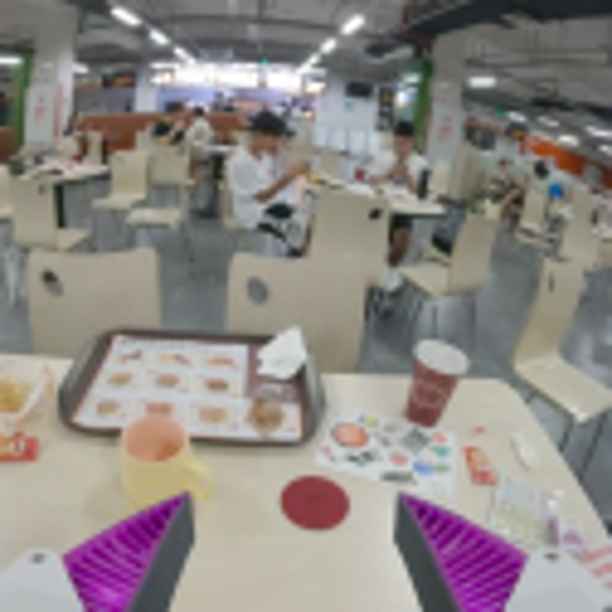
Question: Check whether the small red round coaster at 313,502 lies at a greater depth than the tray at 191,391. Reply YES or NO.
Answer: NO

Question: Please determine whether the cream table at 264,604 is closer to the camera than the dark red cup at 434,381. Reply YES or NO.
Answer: YES

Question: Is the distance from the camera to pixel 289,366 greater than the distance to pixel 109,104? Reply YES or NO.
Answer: NO

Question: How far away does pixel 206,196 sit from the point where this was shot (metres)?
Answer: 4.80

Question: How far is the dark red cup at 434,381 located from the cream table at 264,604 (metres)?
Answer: 0.40

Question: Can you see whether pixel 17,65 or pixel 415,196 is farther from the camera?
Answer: pixel 17,65

